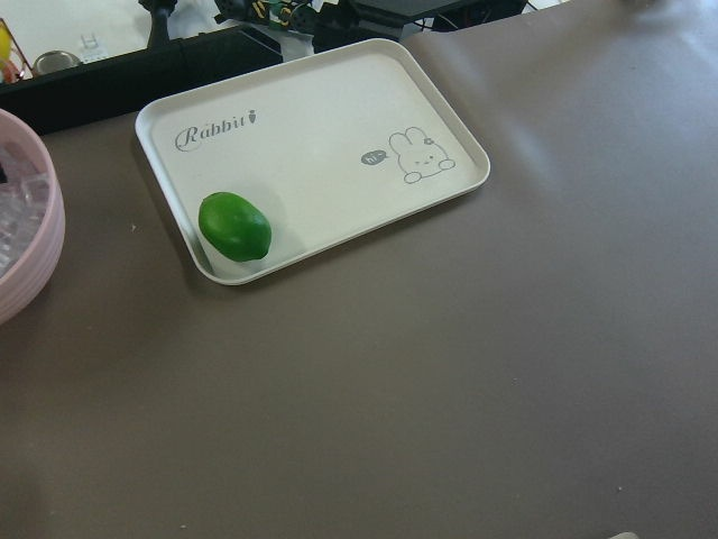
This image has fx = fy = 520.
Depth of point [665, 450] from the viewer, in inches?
16.9
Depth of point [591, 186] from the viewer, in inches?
21.5
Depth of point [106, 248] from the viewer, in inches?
18.0
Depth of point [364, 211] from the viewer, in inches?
19.7
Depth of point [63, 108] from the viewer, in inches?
19.5
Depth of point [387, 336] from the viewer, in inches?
17.7
